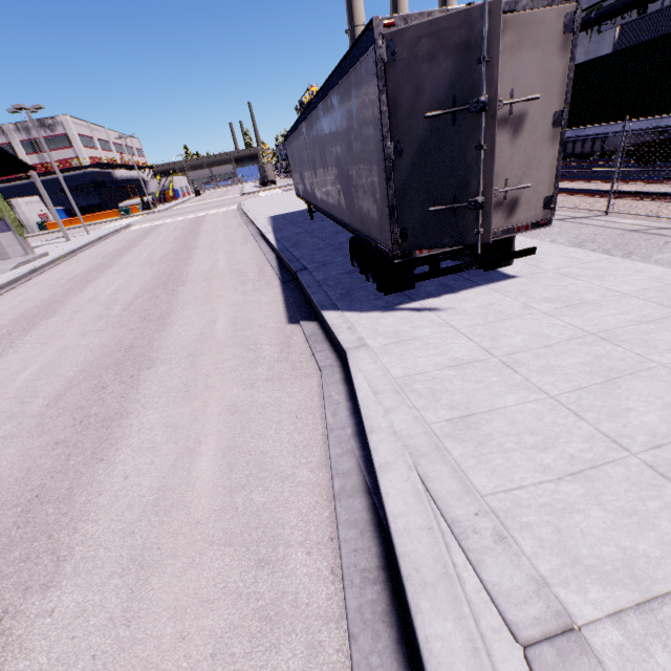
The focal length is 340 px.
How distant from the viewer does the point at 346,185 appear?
22.7 ft

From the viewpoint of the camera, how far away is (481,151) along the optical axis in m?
4.11

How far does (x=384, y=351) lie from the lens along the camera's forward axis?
454cm

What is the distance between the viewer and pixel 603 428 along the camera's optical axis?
286 cm

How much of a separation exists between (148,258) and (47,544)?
593 inches

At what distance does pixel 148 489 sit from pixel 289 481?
151 centimetres

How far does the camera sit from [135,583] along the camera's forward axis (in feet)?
8.64

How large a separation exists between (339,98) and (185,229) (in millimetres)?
21194

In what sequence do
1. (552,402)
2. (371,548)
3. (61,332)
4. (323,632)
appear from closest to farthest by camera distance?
1. (323,632)
2. (371,548)
3. (552,402)
4. (61,332)

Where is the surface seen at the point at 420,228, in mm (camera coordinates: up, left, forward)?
(1547, -1230, 4828)

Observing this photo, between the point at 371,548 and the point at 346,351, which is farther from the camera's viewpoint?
the point at 346,351

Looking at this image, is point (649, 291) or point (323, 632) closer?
point (323, 632)

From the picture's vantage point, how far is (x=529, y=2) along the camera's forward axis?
4.06m

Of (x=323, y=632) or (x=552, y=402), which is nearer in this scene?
(x=323, y=632)

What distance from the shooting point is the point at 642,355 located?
3.59 meters

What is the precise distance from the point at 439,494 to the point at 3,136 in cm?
7662

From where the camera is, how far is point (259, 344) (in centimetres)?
595

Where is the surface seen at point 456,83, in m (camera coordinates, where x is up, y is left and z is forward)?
(2.95, -1.42, 3.93)

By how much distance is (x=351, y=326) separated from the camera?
17.4 ft

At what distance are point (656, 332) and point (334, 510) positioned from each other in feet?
13.7

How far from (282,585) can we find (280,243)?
11.0m

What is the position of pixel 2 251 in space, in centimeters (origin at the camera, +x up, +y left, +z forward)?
(517, 2039, 2055)

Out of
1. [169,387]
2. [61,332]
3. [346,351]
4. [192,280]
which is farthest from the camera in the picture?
[192,280]
